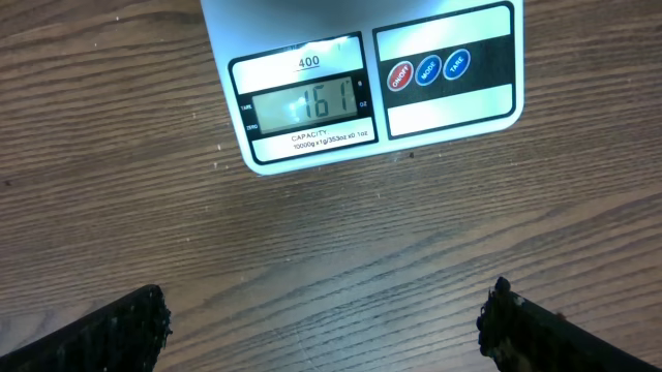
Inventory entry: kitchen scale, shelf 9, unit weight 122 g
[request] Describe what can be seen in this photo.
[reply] A digital scale with a small display and a few round buttons sits on a dark wood-grain surface. Two black gripper fingers reach in from the lower left and lower right corners. The surface between them is mostly bare, with a few small specks on it.
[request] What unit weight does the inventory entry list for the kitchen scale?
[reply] The entry lists a unit weight of 122 g.
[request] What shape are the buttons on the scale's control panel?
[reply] The buttons are round or slightly oval.
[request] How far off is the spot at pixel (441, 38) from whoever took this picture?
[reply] about 6.5 in
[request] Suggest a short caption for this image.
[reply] A robot gripper faces a digital scale on a wooden tabletop.
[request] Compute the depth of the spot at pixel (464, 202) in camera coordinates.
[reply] about 8.0 in
